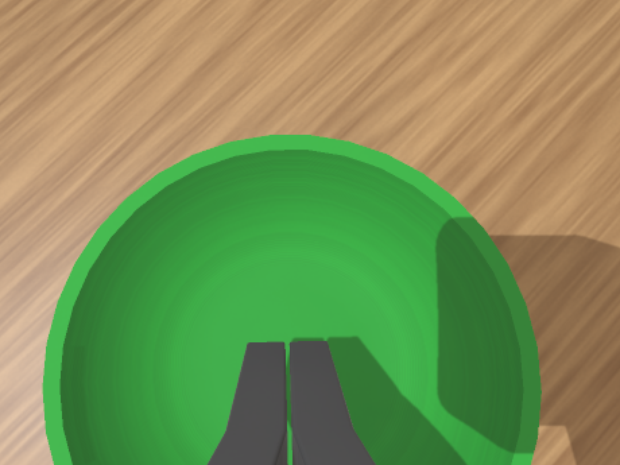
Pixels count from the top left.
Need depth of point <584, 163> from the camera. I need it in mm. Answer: 136
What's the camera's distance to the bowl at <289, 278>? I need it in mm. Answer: 124
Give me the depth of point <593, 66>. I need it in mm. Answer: 142
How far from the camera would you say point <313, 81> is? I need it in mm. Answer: 139
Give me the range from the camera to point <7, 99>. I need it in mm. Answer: 135
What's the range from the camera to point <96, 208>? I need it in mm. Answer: 130
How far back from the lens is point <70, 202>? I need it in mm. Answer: 130
